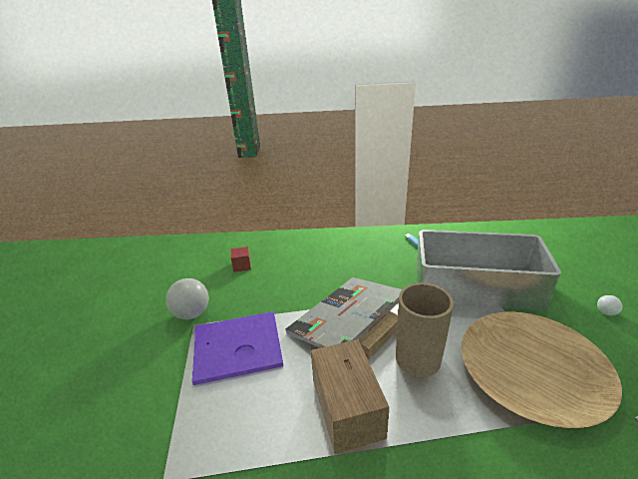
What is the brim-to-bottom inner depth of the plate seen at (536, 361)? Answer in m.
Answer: 0.017 metres
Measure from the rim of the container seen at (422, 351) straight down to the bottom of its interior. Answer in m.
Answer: 0.103 metres
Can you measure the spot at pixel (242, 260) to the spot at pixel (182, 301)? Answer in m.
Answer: 0.164 metres
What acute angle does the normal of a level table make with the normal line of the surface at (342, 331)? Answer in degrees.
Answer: 14°
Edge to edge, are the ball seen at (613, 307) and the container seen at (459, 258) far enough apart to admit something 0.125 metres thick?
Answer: no
